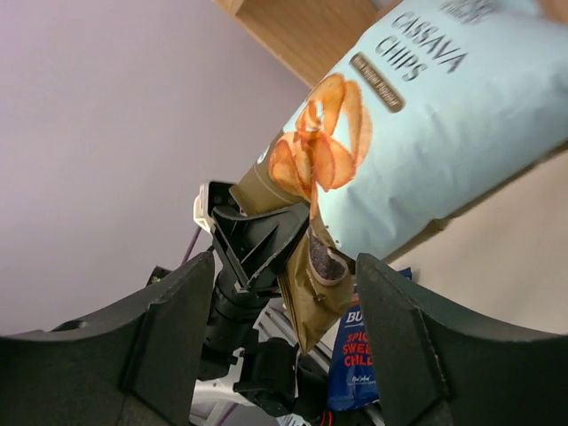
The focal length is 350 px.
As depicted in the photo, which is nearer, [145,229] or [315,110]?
[315,110]

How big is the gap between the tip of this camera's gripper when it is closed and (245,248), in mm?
166

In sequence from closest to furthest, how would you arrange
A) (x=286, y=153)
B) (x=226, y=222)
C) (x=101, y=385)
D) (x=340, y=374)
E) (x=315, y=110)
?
(x=101, y=385) → (x=315, y=110) → (x=286, y=153) → (x=226, y=222) → (x=340, y=374)

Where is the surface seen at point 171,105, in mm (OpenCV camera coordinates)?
(-229, -221, 685)

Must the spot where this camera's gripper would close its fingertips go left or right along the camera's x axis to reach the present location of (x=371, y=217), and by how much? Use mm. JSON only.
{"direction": "right", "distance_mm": 51}

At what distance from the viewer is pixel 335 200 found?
0.690ft

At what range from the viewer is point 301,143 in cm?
24.2

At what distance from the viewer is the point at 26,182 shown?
0.614m

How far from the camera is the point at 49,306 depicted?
65.0cm

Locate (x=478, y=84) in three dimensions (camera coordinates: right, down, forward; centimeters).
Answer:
(8.9, -6.2, 16.1)

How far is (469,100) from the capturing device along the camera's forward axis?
0.163 meters

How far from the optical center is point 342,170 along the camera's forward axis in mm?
208

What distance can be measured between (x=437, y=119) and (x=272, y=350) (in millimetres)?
395

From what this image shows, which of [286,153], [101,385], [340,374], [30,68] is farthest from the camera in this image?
[30,68]

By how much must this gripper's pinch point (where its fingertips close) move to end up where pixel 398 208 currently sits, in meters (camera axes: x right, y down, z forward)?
(0.064, -0.024, 0.048)

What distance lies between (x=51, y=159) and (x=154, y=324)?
0.682 metres

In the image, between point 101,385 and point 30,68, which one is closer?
point 101,385

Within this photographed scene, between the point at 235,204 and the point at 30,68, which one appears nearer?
the point at 235,204

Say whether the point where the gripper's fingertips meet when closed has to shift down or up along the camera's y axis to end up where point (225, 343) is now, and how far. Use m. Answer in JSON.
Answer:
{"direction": "down", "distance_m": 0.114}

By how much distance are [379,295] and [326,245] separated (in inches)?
4.20

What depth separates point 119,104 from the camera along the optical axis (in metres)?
0.653

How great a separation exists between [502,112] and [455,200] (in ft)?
0.162

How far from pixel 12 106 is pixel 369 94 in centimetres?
66.7

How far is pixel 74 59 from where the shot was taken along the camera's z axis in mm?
618

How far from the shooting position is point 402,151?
0.182m

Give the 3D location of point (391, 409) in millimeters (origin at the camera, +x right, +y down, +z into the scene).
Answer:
(31, 57, 101)

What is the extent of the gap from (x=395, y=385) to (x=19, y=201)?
2.392 ft
